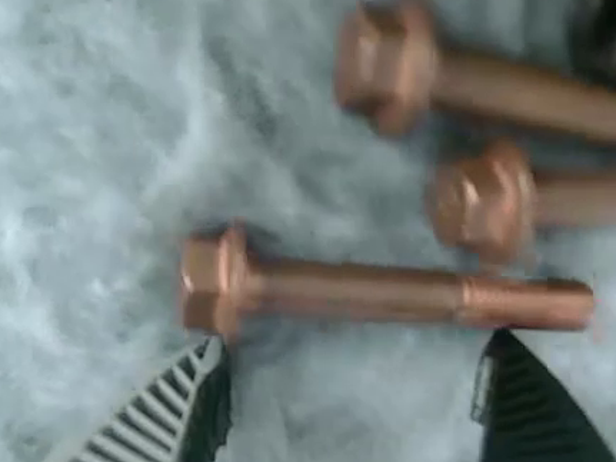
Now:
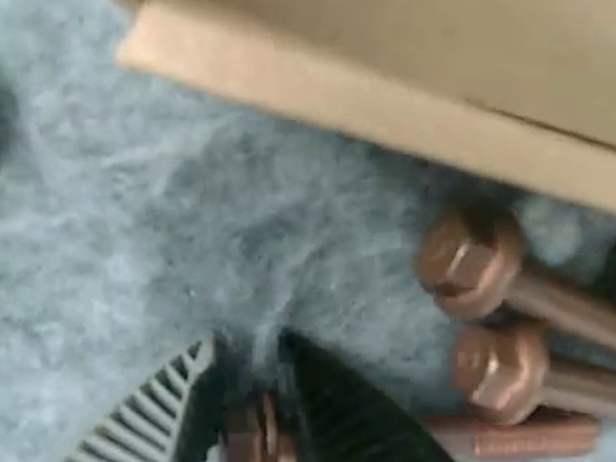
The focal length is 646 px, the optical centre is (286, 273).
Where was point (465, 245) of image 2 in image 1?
moved
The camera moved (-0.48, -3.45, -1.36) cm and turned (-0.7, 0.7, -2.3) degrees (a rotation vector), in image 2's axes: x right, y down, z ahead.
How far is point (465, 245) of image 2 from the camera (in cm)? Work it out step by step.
In image 1: it moved, so can't triangulate
Estimated depth ≈ 10.1 cm
